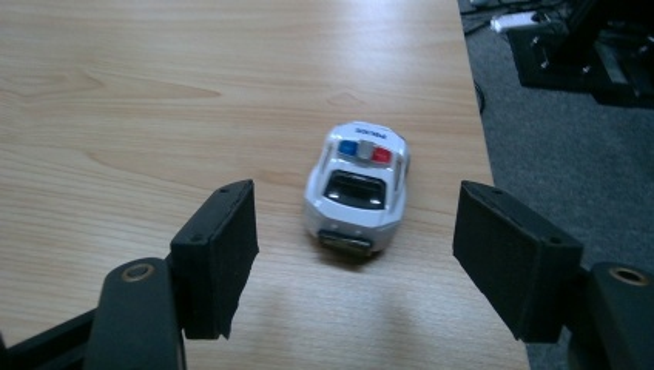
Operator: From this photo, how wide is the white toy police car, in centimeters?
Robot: 4.0 cm.
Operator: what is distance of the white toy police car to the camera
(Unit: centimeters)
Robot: 12.9 cm.
